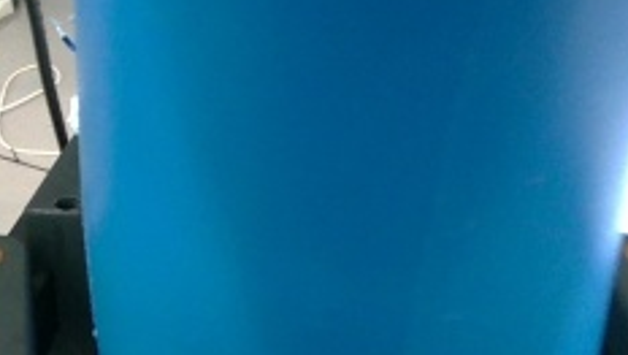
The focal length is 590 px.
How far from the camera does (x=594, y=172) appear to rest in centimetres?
5.3

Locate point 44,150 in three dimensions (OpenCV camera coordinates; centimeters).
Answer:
(-72.4, -6.9, 150.0)

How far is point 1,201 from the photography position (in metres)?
1.354

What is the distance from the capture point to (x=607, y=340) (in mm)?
75

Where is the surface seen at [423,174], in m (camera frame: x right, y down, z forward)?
(0.008, 0.000, 0.047)

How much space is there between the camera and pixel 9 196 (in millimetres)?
1372

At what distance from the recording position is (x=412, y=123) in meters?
0.045

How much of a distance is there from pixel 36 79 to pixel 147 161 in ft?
6.460

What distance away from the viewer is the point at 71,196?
0.085 m

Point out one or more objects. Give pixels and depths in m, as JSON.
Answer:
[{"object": "blue wall", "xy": [342, 120], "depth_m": 0.045}]

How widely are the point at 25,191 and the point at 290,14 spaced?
1521mm

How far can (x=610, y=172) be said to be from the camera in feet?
0.177

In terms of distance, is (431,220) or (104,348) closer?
(431,220)

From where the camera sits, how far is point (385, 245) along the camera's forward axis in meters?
0.050

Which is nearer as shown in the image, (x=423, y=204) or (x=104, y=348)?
(x=423, y=204)
